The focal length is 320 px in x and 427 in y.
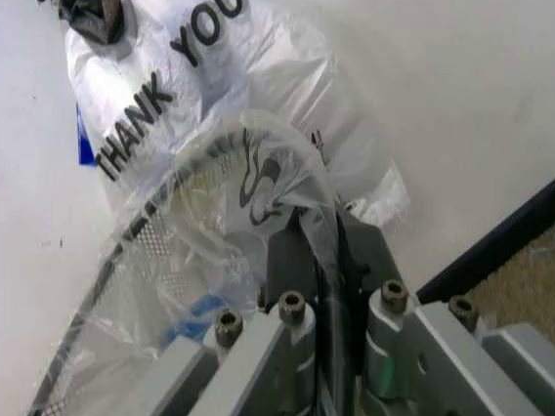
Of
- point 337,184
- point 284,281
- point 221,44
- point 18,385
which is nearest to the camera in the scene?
point 284,281

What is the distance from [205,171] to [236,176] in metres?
0.026

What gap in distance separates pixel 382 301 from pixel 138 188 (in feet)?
1.170

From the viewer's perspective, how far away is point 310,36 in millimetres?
327

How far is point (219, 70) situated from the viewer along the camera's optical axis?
0.325m

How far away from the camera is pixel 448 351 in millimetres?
68

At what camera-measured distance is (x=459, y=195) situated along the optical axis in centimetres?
43.7

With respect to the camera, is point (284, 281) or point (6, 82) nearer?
point (284, 281)

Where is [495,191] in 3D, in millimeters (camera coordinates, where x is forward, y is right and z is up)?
(438, 306, 17)

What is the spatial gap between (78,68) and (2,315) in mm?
336

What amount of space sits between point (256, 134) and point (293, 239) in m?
0.046

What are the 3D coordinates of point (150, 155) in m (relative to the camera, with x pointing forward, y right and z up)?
(0.360, -0.142, 0.044)

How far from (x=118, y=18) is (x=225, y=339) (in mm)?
322

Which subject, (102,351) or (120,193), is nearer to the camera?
(102,351)

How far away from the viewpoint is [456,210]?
1.457 ft

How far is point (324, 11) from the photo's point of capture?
35.5 centimetres

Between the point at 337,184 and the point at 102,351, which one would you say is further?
the point at 337,184

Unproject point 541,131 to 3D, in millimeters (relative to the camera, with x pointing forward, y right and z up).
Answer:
(412, 349, 76)

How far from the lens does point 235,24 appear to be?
0.316 m

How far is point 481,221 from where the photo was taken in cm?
45.2

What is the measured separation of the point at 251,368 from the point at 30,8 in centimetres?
42.2

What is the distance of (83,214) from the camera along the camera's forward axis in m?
0.427

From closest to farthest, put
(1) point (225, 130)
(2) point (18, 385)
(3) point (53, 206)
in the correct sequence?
1. (1) point (225, 130)
2. (3) point (53, 206)
3. (2) point (18, 385)
